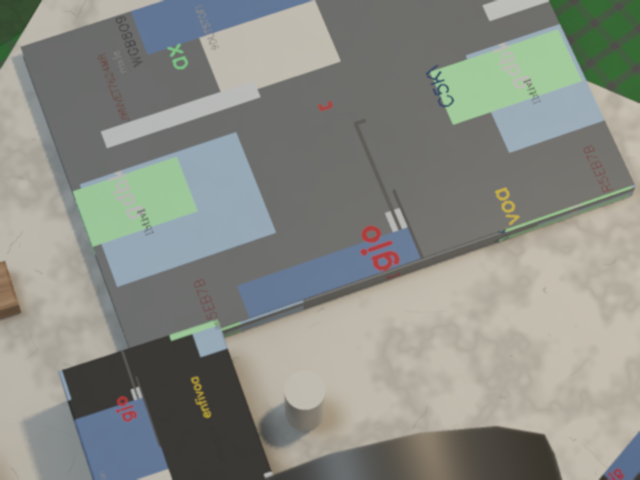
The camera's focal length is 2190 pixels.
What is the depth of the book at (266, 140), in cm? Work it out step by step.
Actual span ≈ 23.7 cm
Edge pixels: (77, 207), (565, 37)
Apparent span = sqrt((565 - 77)^2 + (207 - 37)^2) = 517 px
Distance = focal length * actual span / apparent span = 2190 * 23.7 / 517 = 100.4 cm
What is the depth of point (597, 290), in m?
0.973
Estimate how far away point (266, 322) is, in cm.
96.4
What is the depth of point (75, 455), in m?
0.941
